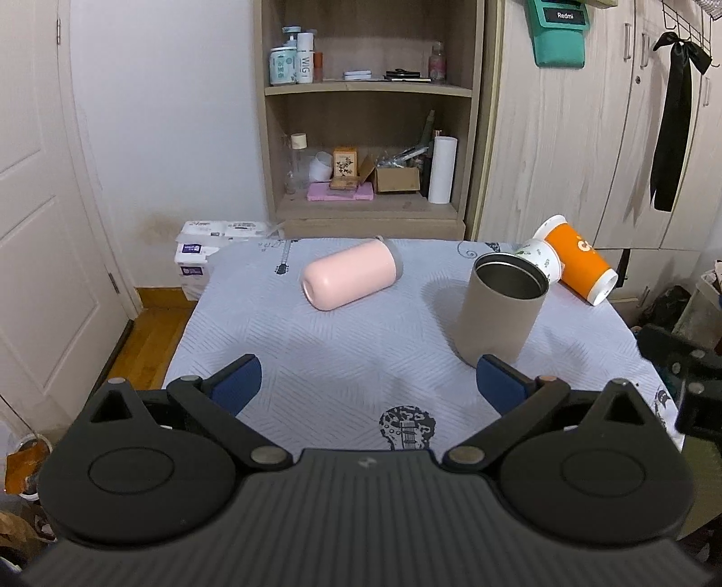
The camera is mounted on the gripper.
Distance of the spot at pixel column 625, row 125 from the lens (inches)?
Around 24.0 inches
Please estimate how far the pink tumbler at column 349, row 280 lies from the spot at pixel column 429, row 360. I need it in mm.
Around 130 millimetres
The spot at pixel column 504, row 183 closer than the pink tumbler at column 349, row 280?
No
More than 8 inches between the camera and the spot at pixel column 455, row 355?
Yes
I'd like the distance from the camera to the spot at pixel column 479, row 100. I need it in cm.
Around 67.4 centimetres
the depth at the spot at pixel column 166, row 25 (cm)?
Around 73.9 centimetres
